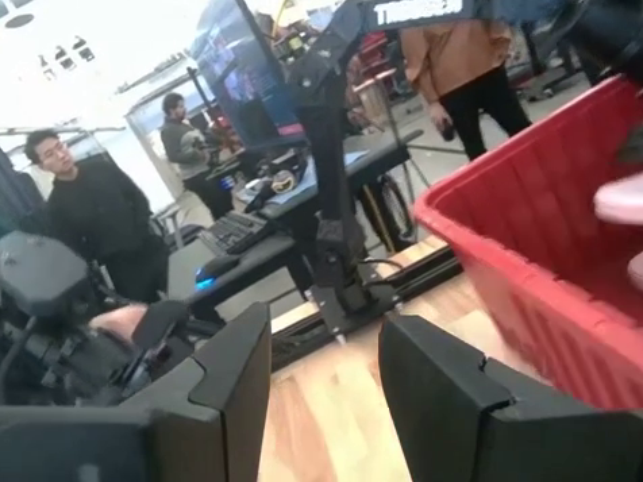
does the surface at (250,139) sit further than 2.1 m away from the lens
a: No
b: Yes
a

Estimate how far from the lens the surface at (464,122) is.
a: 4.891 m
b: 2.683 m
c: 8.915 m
b

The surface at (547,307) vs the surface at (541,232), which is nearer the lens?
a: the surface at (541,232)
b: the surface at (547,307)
b

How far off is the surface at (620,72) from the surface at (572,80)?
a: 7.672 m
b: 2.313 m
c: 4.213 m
c

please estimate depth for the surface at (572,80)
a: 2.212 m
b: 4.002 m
b

